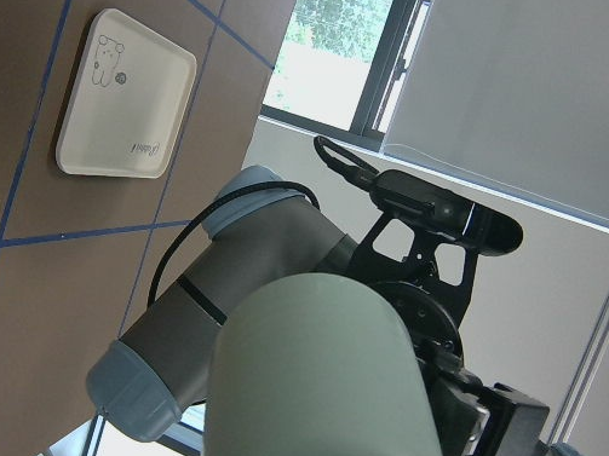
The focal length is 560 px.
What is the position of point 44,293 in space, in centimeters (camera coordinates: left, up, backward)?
(37.2, -9.4, -79.1)

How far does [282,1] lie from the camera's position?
1261mm

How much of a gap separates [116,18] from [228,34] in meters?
0.366

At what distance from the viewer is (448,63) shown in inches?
94.66

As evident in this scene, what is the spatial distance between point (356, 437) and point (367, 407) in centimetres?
1.1

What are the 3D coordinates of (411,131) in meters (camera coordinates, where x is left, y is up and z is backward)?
(-0.465, 0.424, -2.470)

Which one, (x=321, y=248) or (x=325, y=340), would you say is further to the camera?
(x=321, y=248)

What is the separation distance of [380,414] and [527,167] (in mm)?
2430

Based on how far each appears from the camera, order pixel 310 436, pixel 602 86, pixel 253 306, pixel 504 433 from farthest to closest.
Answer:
pixel 602 86 > pixel 504 433 > pixel 253 306 > pixel 310 436

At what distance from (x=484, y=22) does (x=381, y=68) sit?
1.658ft

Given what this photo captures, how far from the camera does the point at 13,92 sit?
23.50 inches

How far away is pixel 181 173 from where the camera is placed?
107.8 cm

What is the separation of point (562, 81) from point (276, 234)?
2.236 metres

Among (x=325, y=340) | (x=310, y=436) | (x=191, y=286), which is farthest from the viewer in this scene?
(x=191, y=286)

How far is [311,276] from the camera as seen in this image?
0.662ft

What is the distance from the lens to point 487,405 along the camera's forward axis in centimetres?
25.2

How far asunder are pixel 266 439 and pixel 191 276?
322 millimetres

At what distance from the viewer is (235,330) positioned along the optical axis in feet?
0.612

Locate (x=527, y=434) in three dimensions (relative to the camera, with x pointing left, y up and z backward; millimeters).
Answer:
(-99, -92, -258)

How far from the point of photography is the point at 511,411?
0.805 feet

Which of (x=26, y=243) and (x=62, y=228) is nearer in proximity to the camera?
(x=26, y=243)

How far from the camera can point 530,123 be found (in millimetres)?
2350

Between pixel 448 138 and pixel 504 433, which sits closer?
pixel 504 433
